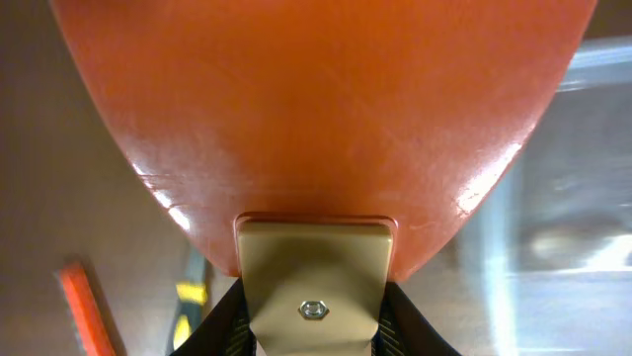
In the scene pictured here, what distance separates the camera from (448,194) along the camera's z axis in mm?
74

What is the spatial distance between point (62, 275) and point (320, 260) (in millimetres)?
369

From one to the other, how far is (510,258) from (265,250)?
0.951 feet

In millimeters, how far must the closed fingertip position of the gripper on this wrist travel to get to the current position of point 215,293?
251

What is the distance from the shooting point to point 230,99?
0.209ft

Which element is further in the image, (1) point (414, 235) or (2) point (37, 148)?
(2) point (37, 148)

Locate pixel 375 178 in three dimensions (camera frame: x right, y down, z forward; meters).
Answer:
(0.013, 0.000, 0.071)

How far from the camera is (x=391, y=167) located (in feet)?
0.23

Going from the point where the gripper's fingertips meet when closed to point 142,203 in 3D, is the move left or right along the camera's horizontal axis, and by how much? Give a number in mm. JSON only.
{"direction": "left", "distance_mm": 168}

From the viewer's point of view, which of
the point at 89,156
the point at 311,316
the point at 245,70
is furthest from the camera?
the point at 89,156

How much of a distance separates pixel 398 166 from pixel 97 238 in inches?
13.65

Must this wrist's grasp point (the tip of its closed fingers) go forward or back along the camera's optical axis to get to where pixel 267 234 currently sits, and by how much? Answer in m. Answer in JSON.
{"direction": "back", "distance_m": 0.024}

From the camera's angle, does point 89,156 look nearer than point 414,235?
No

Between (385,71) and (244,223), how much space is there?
0.04 metres

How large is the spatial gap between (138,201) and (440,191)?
1.015 feet

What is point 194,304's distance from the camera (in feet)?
1.04

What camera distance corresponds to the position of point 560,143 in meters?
0.27

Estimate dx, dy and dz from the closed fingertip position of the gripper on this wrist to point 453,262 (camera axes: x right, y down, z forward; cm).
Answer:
(12.6, 4.3, 19.7)

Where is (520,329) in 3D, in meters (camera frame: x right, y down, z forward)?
(0.189, 0.140, 0.295)

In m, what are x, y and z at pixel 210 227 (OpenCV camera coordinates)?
(-0.026, 0.012, 0.078)

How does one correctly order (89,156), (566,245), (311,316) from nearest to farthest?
(311,316) → (566,245) → (89,156)

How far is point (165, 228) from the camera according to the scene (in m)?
0.31

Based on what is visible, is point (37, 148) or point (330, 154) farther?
point (37, 148)

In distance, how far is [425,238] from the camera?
0.08 m

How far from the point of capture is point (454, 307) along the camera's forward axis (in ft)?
0.97

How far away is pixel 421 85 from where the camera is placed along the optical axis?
0.06 m
